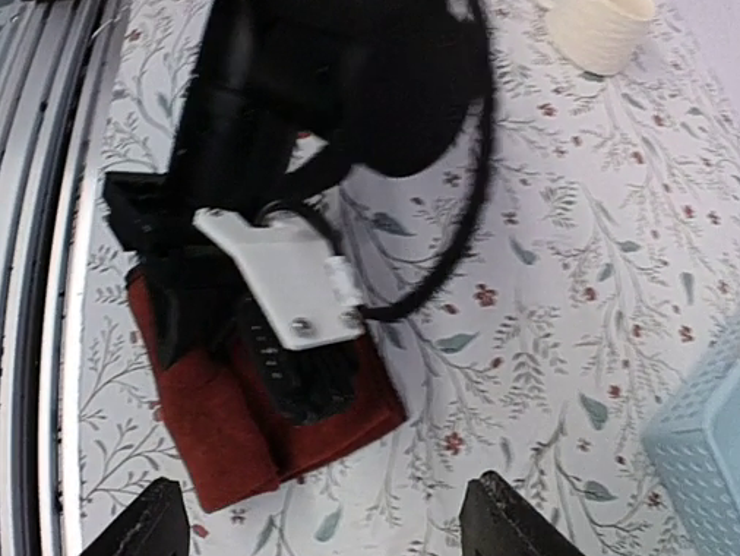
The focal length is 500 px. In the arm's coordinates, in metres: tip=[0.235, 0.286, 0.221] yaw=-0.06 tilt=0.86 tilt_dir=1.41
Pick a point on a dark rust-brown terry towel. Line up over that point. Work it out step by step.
Dark rust-brown terry towel: pixel (239, 448)
Going straight down, the gripper lands at: (286, 471)
Gap right in the image ≈ -0.026 m
Gap up in the image ≈ 0.013 m
Image right, in the arm's axes = (cos(yaw), sin(yaw)) = (cos(-0.06), sin(-0.06)) = (0.998, -0.060)
Image up, in the arm's axes = (-sin(yaw), cos(yaw)) = (0.060, 0.998)
Move = gap right × image right + gap up × image up = -0.026 × (0.998, -0.060) + 0.013 × (0.060, 0.998) = (-0.025, 0.015) m
Target = tip + move = (0.235, 0.286) + (-0.025, 0.015) = (0.210, 0.301) m
Distance to move = √((-0.025)² + 0.015²) = 0.029 m
Lined up to begin with (within 0.02 m)? 0.029 ≥ 0.02, so no
